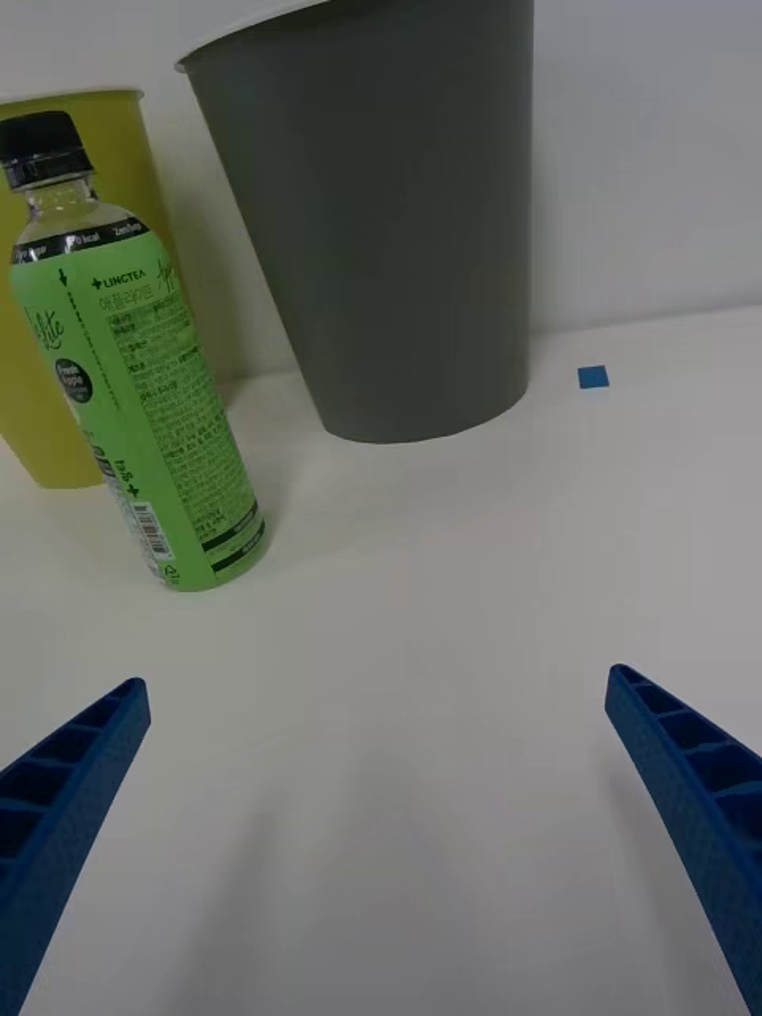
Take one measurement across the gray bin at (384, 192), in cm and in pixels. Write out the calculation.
Real span ≈ 16.9 cm
Edge pixels: (245, 221), (529, 221)
Apparent span = 529 - 245 = 284 px
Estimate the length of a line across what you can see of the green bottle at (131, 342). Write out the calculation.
Real span ≈ 6.1 cm
Edge pixels: (58, 378), (191, 315)
Apparent span = √((191 - 58)² + (378 - 315)²) = 147 px
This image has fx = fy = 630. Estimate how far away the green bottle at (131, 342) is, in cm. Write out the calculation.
Distance from the camera = focal length × real span / apparent span = 630 × 6.1 / 147 = 26.1 cm
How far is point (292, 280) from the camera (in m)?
0.368
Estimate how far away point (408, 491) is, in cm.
35.4
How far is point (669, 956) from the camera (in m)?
0.148
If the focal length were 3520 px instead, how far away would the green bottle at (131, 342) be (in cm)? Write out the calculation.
Distance from the camera = focal length × real span / apparent span = 3520 × 6.1 / 147 = 146.1 cm
